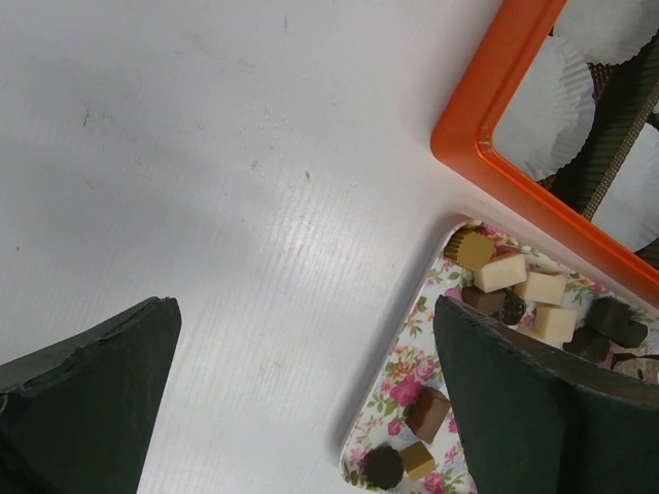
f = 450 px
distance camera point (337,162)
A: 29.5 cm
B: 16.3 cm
A
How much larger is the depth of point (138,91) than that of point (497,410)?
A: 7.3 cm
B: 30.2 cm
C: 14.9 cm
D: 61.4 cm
C
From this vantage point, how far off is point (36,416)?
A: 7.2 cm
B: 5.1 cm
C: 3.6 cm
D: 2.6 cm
A
